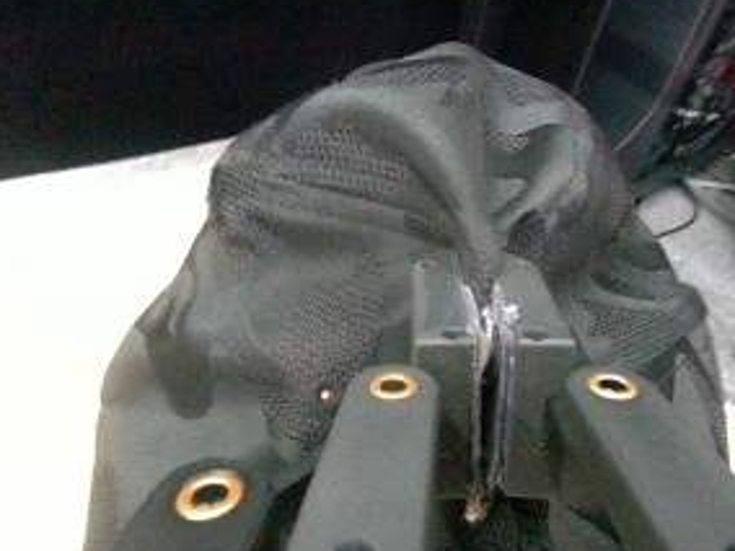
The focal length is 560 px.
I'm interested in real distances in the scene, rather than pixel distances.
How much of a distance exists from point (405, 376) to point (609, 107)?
1614 mm

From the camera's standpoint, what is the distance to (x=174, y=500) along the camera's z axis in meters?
0.06

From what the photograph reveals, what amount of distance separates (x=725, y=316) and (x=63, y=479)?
5.008ft

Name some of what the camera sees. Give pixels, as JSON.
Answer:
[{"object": "cap", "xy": [410, 223]}]

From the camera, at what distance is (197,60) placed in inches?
44.22

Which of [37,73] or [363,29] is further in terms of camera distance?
[363,29]

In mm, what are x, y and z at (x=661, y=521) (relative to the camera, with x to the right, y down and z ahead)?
(27, 23, 50)

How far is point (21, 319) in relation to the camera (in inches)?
18.37

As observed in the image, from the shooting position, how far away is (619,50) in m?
1.38

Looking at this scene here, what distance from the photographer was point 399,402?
70 mm

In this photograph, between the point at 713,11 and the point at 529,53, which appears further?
the point at 529,53

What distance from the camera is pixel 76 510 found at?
0.37 m

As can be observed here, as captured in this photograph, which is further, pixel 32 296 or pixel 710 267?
pixel 710 267

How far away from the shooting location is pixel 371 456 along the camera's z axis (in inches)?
2.41

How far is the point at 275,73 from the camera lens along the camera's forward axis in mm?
1241

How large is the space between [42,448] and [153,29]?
0.87 m

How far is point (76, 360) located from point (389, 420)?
440 mm

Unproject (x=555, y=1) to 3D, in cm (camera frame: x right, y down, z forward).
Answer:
(45.8, -66.8, 132.9)
